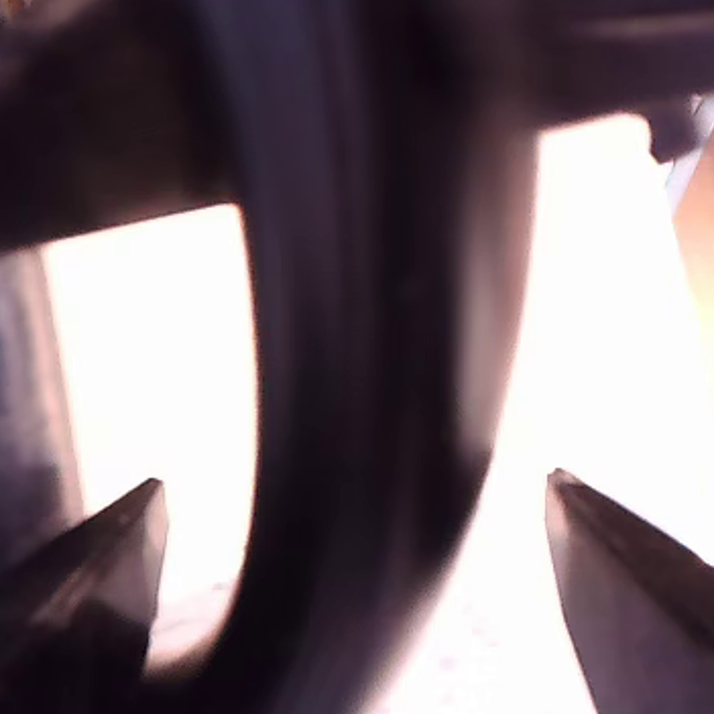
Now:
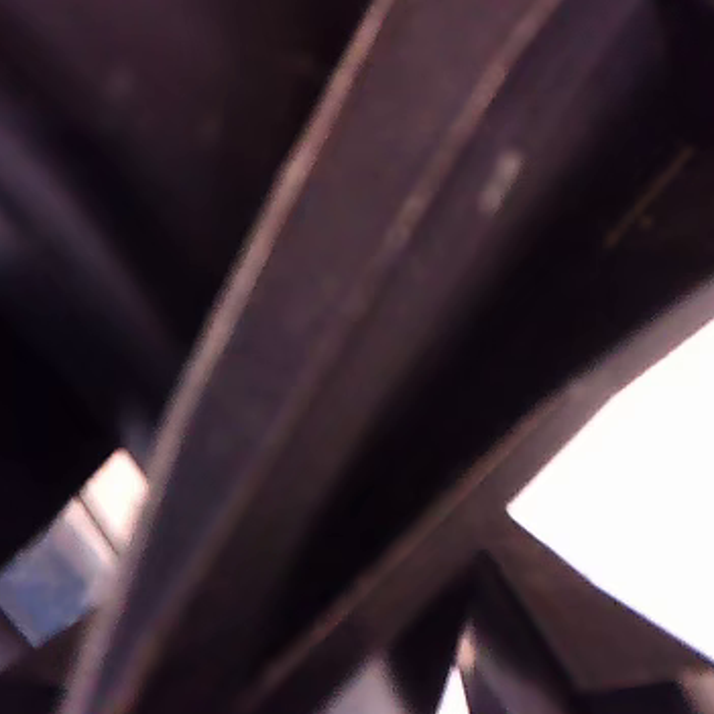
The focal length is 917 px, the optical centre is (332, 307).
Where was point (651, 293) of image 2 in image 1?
moved
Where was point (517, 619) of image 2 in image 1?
on the gripper
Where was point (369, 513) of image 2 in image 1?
on the gripper
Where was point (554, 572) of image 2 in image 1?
on the gripper
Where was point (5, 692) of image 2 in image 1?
on the gripper
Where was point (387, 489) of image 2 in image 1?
on the gripper
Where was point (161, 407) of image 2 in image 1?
moved
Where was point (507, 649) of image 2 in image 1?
on the gripper
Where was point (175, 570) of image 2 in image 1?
on the gripper
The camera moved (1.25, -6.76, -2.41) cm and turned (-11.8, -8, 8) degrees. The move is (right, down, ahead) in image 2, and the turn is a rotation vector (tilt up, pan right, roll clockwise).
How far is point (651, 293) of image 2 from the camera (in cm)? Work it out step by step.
Same point in image 1: it moved, so can't triangulate
Estimated depth: about 6.3 cm
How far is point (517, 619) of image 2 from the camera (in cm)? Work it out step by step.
Same point in image 1: it moves with the camera, so can't triangulate
Estimated depth: about 9.0 cm
